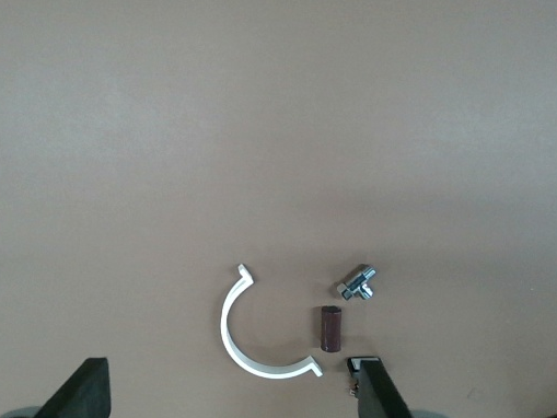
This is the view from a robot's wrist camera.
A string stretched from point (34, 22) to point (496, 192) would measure 26.7 inches.
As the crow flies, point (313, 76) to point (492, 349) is 19.3 inches.
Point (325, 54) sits 22.9 inches from the camera.
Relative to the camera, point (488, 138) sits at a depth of 24.1 inches.
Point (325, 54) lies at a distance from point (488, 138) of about 10.2 inches.
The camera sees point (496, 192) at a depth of 24.5 inches.
